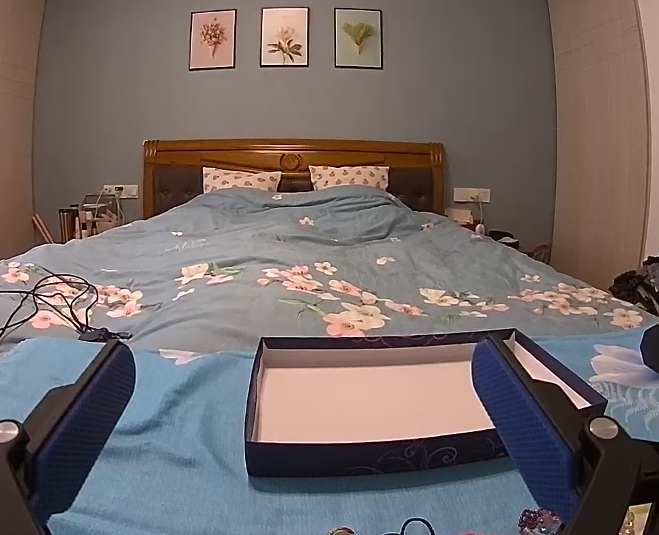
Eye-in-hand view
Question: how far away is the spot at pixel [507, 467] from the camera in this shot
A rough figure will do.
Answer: 0.3m

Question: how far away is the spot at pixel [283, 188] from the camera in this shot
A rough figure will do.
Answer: 2.3m

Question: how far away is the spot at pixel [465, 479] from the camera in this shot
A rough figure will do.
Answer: 0.3m

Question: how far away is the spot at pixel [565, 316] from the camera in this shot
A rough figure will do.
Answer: 0.8m

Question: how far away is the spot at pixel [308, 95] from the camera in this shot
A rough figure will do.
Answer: 2.3m

